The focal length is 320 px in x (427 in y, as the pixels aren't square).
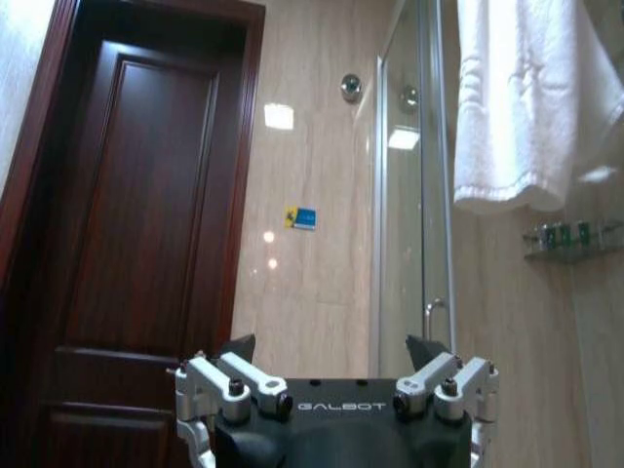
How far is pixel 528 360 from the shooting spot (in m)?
1.27

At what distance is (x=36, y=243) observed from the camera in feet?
3.83

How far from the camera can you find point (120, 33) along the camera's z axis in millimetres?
1412

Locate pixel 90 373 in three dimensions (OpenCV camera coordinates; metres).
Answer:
(-0.788, 0.363, 1.115)

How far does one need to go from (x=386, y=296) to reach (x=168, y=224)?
88.1cm

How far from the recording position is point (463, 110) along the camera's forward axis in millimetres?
600

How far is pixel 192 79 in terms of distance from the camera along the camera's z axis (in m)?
1.42

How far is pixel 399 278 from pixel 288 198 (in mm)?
484

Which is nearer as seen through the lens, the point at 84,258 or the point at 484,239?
the point at 84,258

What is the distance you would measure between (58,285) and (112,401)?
38.9cm

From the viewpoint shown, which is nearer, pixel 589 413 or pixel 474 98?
pixel 474 98

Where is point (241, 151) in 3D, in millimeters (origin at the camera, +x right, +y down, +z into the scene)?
(-283, -255, 1256)

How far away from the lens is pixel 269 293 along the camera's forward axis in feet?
3.82

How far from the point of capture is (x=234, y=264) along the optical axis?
3.787ft

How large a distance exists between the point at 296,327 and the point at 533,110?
85.8 centimetres

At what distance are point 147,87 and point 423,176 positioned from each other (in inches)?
47.07

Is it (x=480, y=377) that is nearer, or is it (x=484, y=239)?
(x=480, y=377)

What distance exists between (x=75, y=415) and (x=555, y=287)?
1912 mm

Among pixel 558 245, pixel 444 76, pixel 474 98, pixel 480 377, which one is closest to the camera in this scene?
pixel 480 377

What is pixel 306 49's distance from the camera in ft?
4.58

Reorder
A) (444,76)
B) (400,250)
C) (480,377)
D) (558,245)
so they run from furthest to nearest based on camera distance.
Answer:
(558,245) > (400,250) > (444,76) > (480,377)

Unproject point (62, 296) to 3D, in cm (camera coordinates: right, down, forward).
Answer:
(-92.2, 16.6, 116.4)

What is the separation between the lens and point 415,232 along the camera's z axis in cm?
98.6
